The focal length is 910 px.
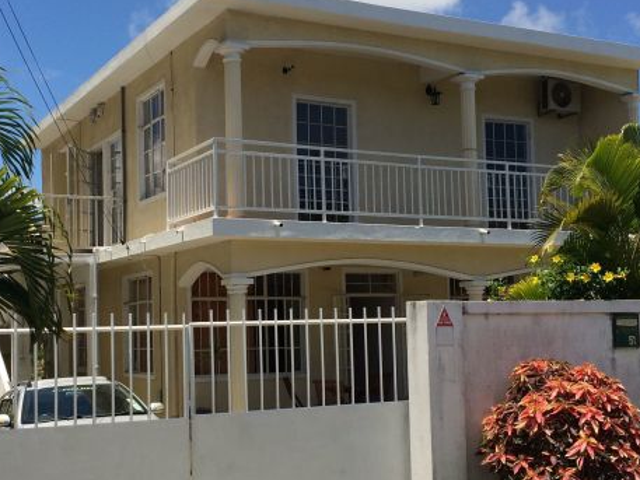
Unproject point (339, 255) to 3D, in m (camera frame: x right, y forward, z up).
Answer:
(0.26, 12.17, -0.21)

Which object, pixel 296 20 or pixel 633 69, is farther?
pixel 633 69

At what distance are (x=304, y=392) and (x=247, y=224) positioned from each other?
11.0 ft

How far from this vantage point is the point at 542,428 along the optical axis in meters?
7.13

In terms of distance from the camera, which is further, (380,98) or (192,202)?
(380,98)

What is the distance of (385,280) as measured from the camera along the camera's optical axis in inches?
593

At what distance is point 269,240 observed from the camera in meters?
11.5

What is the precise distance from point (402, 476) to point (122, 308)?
9.62m

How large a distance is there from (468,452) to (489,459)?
33cm

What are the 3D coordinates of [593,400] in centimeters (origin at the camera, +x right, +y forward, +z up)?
(217, 726, -128)

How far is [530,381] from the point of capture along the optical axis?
298 inches

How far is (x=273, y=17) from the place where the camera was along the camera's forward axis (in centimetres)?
1225

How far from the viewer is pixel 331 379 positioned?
1401cm

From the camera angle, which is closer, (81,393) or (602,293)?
(81,393)

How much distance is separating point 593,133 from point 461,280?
469 centimetres

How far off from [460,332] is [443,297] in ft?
25.1

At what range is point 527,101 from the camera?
16.2 m

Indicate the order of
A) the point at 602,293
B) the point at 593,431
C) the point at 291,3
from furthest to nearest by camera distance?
the point at 291,3 → the point at 602,293 → the point at 593,431

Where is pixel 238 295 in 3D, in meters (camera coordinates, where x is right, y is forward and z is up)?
(-1.02, 11.35, -0.70)

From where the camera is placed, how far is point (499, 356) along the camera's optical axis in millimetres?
7854

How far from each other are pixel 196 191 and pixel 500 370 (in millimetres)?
5667

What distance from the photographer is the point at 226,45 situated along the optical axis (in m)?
11.8

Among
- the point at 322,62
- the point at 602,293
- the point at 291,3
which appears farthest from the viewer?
the point at 322,62
